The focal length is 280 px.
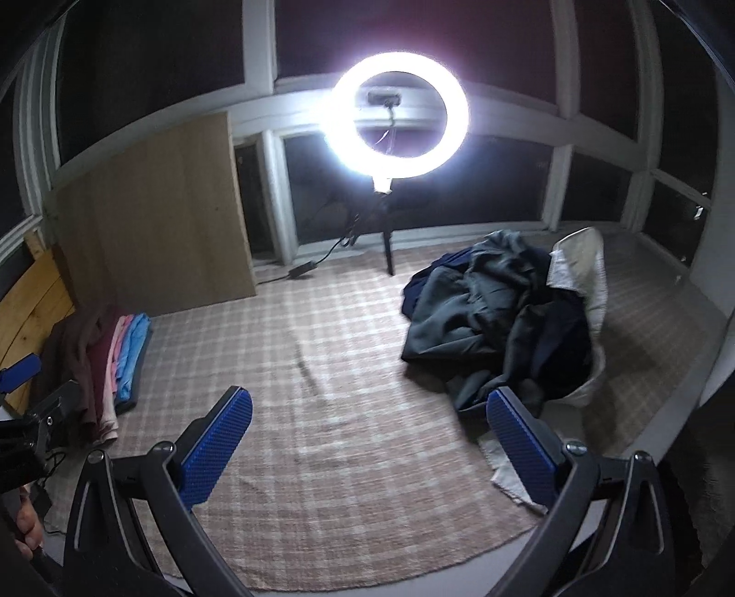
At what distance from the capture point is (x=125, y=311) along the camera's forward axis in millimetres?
530

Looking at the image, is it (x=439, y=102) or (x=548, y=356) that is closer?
(x=548, y=356)

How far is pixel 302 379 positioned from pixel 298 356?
50 millimetres

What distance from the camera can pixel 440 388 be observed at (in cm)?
39.1

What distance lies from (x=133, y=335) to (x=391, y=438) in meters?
0.530

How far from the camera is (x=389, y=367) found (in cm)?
42.9

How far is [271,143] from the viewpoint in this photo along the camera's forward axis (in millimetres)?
511

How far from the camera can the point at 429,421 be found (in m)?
0.349

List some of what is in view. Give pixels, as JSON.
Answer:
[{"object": "white sack", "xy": [583, 284]}]

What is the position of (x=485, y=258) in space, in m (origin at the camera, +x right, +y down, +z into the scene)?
(0.180, -0.073, 0.401)

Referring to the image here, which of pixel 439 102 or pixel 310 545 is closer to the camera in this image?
pixel 310 545

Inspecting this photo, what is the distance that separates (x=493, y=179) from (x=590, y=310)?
530mm

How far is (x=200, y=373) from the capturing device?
42.0 centimetres

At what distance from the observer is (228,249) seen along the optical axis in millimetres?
543

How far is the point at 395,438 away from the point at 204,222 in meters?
0.542

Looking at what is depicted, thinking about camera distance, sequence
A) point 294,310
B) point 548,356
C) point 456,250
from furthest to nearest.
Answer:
point 456,250
point 294,310
point 548,356

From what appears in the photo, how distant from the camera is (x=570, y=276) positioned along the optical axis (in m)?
0.361

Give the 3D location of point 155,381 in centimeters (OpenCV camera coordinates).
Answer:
(-38.7, 13.8, 40.1)
